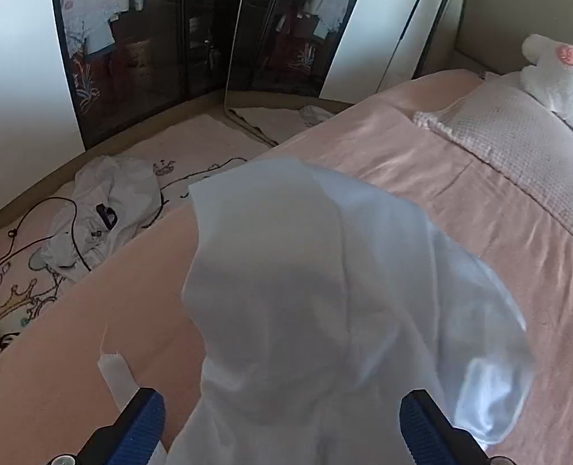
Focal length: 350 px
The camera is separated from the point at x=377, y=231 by 16 cm.
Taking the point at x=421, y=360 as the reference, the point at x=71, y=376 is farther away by 4 cm.
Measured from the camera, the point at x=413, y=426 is 9 cm away.
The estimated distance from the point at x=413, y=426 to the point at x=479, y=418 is 7 cm.
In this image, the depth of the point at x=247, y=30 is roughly 114 cm.
